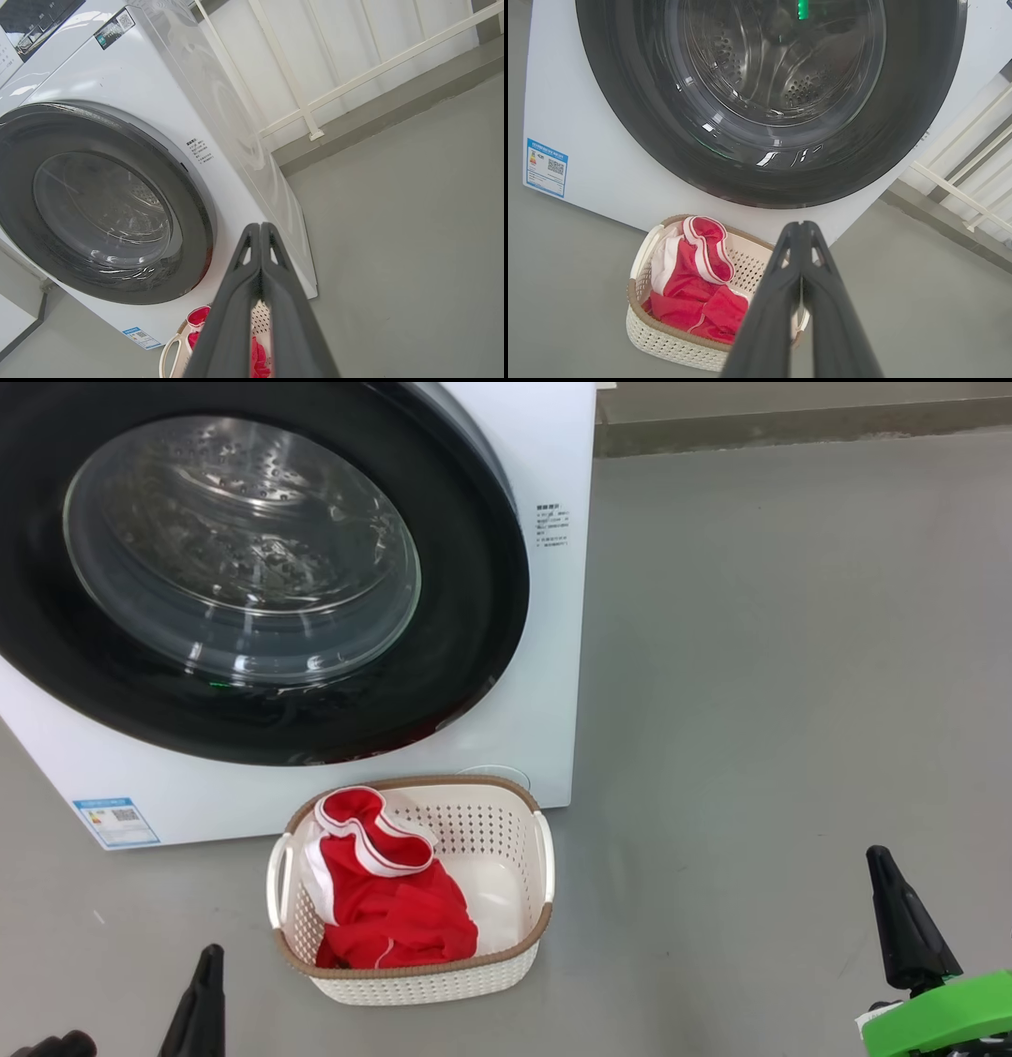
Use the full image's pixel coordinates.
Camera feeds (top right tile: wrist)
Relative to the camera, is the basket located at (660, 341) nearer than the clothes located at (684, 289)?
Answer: Yes
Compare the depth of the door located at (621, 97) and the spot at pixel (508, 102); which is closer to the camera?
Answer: The door located at (621, 97)
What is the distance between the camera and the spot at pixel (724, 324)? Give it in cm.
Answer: Approximately 41.6 centimeters
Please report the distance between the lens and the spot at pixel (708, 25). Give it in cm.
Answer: Approximately 43.0 centimeters
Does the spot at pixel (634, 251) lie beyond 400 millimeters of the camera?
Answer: Yes
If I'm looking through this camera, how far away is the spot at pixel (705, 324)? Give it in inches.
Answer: Approximately 16.5 inches
